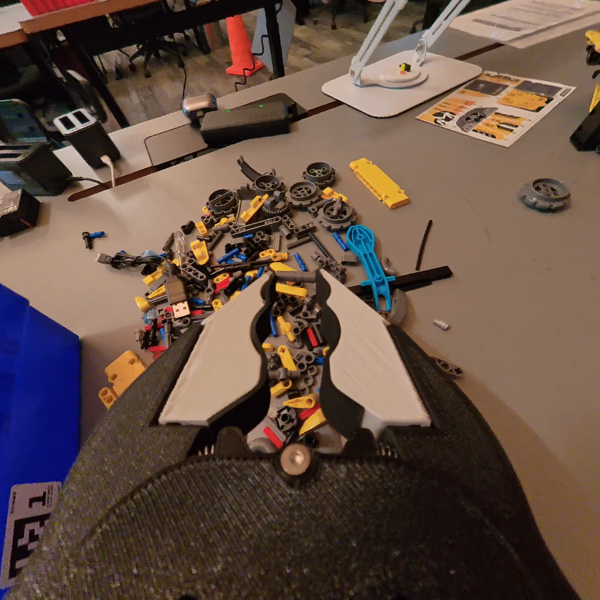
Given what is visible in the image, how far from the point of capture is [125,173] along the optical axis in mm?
360

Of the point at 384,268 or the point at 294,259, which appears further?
the point at 294,259

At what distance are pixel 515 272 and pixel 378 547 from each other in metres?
0.25

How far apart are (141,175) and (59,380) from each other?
309mm

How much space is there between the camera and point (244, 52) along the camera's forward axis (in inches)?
93.64

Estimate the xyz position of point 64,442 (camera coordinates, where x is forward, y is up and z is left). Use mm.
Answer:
(164, -93, 153)

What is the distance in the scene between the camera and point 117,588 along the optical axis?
37 millimetres

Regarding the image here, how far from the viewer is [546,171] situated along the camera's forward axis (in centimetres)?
27.4

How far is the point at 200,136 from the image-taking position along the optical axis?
397 millimetres

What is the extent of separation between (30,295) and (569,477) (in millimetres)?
451

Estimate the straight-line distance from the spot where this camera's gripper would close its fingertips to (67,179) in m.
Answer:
0.41

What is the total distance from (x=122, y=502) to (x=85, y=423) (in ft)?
0.62

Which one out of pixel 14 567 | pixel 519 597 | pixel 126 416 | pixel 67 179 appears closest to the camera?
pixel 519 597

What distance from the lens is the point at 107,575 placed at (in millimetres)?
38

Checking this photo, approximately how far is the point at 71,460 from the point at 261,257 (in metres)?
0.20

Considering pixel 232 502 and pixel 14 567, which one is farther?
pixel 14 567

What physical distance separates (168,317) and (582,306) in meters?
0.33

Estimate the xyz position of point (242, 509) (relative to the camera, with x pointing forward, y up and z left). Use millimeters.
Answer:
(45, -37, 10)

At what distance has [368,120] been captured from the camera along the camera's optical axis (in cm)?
37.0

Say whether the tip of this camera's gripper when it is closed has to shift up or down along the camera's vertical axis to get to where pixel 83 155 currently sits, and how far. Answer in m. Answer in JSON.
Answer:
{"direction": "up", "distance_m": 0.191}

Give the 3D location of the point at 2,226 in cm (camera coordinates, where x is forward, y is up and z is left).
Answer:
(30.0, 8.8, 35.4)

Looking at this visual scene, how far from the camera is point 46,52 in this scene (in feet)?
7.18

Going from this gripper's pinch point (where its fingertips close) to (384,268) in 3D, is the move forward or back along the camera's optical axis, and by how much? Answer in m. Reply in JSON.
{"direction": "forward", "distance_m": 0.068}

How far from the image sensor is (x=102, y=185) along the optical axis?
13.66 inches

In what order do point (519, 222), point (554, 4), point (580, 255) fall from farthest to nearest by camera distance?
point (554, 4)
point (519, 222)
point (580, 255)

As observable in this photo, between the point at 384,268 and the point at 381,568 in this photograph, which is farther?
the point at 384,268

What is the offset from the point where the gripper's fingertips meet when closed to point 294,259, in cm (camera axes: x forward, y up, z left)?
(9.2, 2.5, 0.6)
